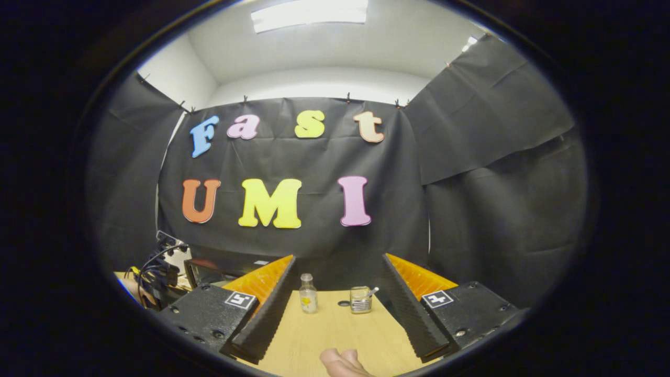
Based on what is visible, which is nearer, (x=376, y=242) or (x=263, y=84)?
(x=376, y=242)

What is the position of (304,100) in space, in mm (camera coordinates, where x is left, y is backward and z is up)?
(234, -1083, 777)

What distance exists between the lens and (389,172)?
99.4 centimetres

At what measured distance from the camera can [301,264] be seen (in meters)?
0.795

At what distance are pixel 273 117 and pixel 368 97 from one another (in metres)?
0.790

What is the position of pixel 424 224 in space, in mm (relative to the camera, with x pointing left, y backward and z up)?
(-526, -888, -222)

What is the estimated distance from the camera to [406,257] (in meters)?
0.836

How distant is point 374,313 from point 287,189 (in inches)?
31.48

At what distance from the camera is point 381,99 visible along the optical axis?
3.916 feet

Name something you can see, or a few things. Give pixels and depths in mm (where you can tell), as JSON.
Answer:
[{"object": "bottle", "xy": [308, 295], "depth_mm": 460}, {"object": "small wire holder", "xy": [359, 299]}]

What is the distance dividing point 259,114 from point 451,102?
49.60 inches

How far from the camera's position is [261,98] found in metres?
1.065

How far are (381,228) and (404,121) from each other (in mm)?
895

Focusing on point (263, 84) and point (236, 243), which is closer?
point (236, 243)

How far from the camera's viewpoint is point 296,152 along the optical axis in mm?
970

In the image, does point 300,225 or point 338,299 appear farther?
point 300,225

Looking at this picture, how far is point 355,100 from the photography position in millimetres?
1142

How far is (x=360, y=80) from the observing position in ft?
5.419
